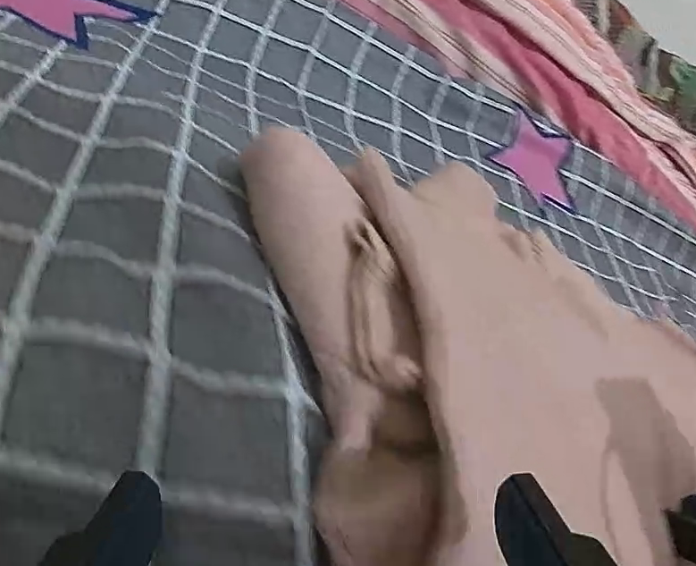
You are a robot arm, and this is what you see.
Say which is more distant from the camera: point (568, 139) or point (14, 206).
point (568, 139)
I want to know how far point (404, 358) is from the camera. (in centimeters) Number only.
17.4
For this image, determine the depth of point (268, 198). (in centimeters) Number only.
21.8
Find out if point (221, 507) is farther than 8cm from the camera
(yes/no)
Yes.
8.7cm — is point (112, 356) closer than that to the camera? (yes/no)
No.
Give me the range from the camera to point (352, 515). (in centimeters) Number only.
14.1
